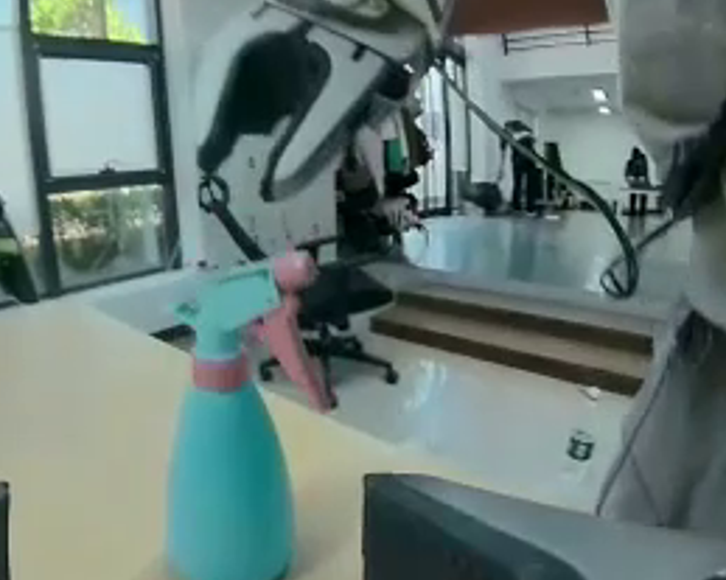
Which object lies further away from the lens, pixel x=455, y=273 or pixel x=82, y=99?
a. pixel x=82, y=99
b. pixel x=455, y=273
b. pixel x=455, y=273
How far into the scene is pixel x=525, y=200, counting from the camera?
a. 7.2 m
b. 4.8 m
a. 7.2 m
Which of these two is further from the camera: pixel x=329, y=508, pixel x=402, y=183?
a. pixel x=402, y=183
b. pixel x=329, y=508
a. pixel x=402, y=183
Between pixel x=340, y=472 and pixel x=93, y=323, what's closest to the camera?
a. pixel x=340, y=472
b. pixel x=93, y=323
a. pixel x=340, y=472
Checking: how far is pixel x=329, y=508 from pixel x=93, y=323?
a. 0.3 m
b. 0.6 m
b. 0.6 m
